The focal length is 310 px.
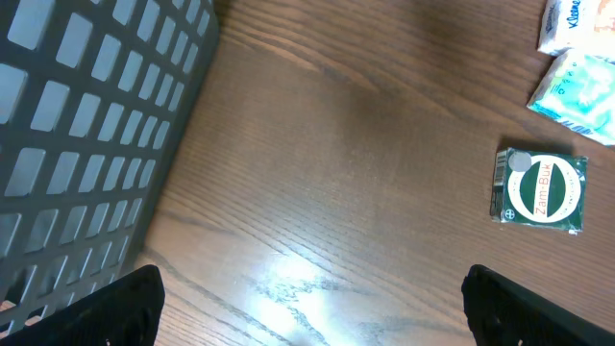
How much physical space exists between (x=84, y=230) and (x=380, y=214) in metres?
0.237

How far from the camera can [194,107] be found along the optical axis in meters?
0.325

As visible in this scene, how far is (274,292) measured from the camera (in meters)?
0.305

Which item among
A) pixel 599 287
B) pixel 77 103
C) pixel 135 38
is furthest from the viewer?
pixel 599 287

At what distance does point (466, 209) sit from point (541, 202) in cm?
5.7

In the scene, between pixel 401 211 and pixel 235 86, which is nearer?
pixel 401 211

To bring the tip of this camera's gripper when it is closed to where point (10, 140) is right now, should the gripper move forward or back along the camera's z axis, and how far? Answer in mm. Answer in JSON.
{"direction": "forward", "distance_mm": 47}

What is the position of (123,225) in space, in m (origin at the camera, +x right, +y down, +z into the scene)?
(-0.158, 0.044, 0.263)

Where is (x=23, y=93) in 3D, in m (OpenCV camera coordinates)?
(-0.131, -0.037, 0.141)

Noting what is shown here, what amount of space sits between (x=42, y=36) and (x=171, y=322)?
0.279 m

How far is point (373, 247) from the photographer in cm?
29.4

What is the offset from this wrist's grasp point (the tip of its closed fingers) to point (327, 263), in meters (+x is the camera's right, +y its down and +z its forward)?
(0.018, 0.053, 0.204)

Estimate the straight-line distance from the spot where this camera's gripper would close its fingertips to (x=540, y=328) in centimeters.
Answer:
5.8

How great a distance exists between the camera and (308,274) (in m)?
0.301

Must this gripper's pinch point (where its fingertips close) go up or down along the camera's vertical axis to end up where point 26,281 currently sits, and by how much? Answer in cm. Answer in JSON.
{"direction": "down", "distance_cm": 2.8}

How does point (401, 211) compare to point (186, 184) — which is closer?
point (401, 211)

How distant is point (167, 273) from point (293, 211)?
0.147 meters

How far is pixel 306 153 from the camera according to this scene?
30.8 cm

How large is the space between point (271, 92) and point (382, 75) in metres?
0.111

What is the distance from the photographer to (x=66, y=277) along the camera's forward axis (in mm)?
213

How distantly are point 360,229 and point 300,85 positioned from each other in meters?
0.154

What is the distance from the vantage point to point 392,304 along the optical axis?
0.950ft

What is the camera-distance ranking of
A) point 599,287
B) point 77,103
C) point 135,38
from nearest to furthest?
point 77,103 < point 135,38 < point 599,287

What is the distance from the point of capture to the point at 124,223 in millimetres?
264

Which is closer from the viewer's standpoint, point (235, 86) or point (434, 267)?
point (434, 267)

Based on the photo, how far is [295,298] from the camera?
0.302m

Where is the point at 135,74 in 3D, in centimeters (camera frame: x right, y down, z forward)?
(-11.7, -6.7, 20.8)
